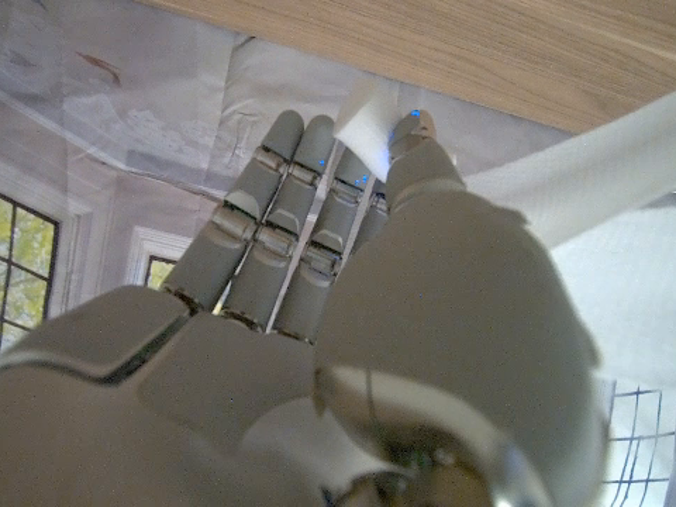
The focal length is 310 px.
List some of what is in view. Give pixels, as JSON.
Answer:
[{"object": "bandage", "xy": [640, 155]}]

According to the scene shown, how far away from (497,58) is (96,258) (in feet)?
1.763

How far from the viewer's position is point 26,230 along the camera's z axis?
1.177 feet

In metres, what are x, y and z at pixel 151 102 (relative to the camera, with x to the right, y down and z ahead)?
(-0.238, -0.178, 0.382)

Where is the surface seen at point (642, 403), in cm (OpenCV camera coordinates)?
(50.2, 23.2, 56.8)

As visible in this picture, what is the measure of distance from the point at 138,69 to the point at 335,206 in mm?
399

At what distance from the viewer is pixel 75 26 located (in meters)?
0.360

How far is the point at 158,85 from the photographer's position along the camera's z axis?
0.384 metres

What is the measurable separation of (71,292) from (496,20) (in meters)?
0.565

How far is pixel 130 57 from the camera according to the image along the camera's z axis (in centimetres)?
37.6

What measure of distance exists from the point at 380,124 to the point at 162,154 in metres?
0.360

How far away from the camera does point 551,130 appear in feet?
1.714

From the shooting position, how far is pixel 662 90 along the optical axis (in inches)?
15.75

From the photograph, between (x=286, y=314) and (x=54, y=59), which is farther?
(x=54, y=59)

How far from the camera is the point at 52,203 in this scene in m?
0.362

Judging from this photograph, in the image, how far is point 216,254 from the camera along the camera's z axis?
0.096 m

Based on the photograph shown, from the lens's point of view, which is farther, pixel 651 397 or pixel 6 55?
pixel 651 397

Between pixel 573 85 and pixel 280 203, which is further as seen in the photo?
pixel 573 85
